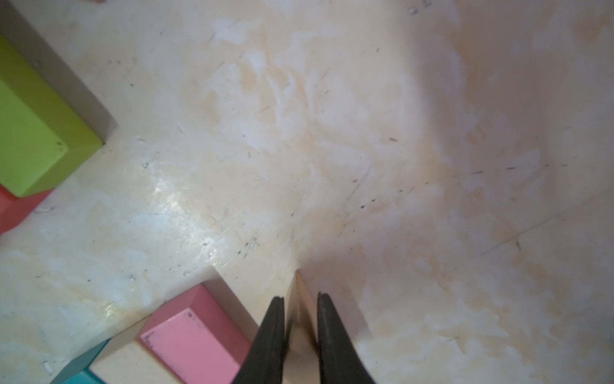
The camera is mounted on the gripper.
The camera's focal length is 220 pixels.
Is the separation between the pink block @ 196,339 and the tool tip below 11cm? Yes
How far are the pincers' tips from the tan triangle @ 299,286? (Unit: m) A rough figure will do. Approximately 0.02m
